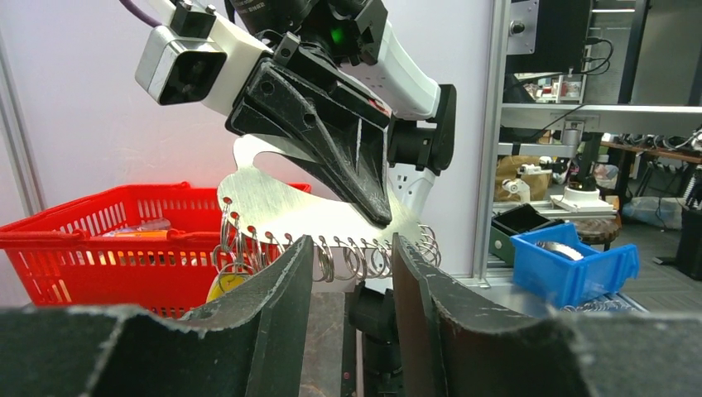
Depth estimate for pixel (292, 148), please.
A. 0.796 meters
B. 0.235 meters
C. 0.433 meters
B
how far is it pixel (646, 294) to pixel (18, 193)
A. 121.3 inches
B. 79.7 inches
A
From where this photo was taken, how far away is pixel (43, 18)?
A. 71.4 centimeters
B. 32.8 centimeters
A
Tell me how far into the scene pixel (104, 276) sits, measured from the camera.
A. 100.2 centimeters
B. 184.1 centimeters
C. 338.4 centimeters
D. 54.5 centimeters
D
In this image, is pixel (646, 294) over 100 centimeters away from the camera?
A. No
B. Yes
B
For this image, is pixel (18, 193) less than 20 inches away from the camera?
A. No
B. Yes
A
